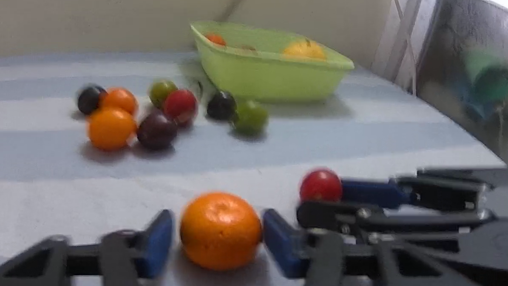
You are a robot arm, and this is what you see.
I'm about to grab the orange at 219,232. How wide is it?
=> 37 mm
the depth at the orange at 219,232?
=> 130 mm
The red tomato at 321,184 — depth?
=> 181 mm
